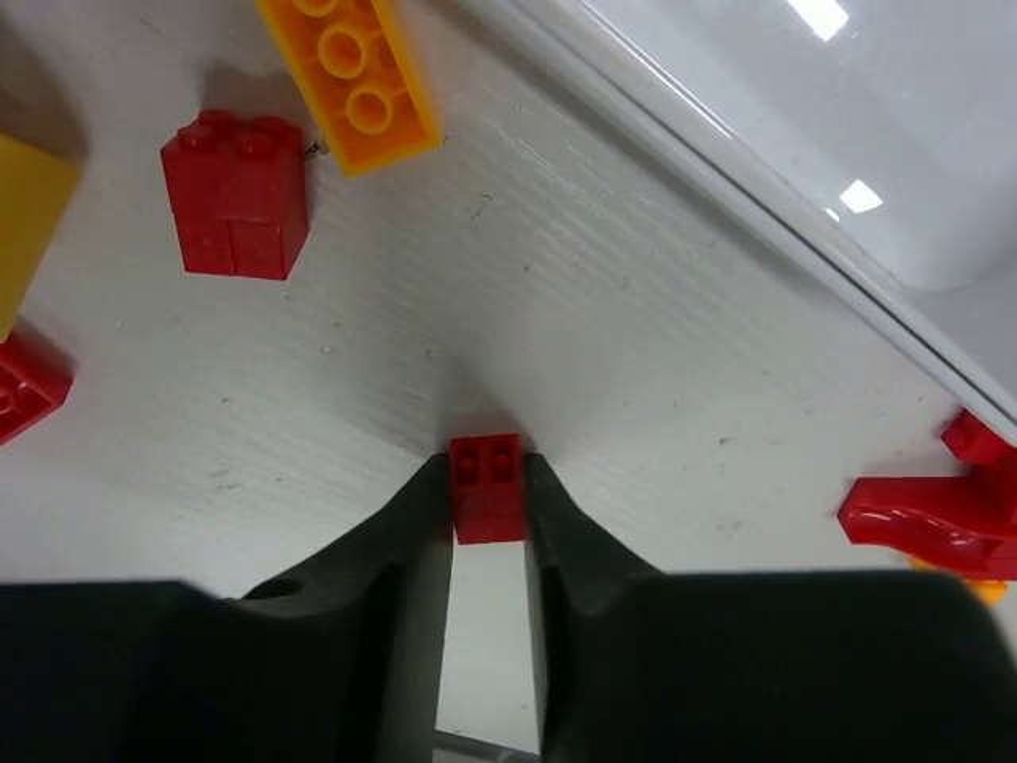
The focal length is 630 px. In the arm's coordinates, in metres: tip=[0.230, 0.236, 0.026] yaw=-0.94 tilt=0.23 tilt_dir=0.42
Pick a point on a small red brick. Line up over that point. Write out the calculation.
Small red brick: at (487, 495)
Where the gripper would land: (489, 467)
Error right in the picture ~ -0.001 m
Error up in the picture ~ 0.002 m
Picture right, in the arm's axes = (cos(yaw), sin(yaw)) = (cos(-0.94), sin(-0.94)) = (0.590, -0.808)
Picture up, in the arm's axes = (-sin(yaw), cos(yaw)) = (0.808, 0.590)
Move = error right * picture right + error up * picture up = -0.001 * (0.590, -0.808) + 0.002 * (0.808, 0.590) = (0.001, 0.002) m
New position = tip + move = (0.230, 0.236) + (0.001, 0.002) = (0.231, 0.238) m
Length of the move = sqrt(0.001**2 + 0.002**2) = 0.002 m
Lined up already (within 0.02 m)? 0.002 < 0.02, so yes
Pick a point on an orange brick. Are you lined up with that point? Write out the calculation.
Orange brick: at (350, 72)
Where the gripper would land: (489, 467)
Error right in the picture ~ -0.017 m
Error up in the picture ~ 0.089 m
Picture right, in the arm's axes = (cos(yaw), sin(yaw)) = (cos(-0.94), sin(-0.94)) = (0.590, -0.808)
Picture up, in the arm's axes = (-sin(yaw), cos(yaw)) = (0.808, 0.590)
Move = error right * picture right + error up * picture up = -0.017 * (0.590, -0.808) + 0.089 * (0.808, 0.590) = (0.062, 0.066) m
New position = tip + move = (0.230, 0.236) + (0.062, 0.066) = (0.292, 0.302) m
Length of the move = sqrt(0.062**2 + 0.066**2) = 0.091 m
Lined up (within 0.02 m)? 0.091 >= 0.02, so no
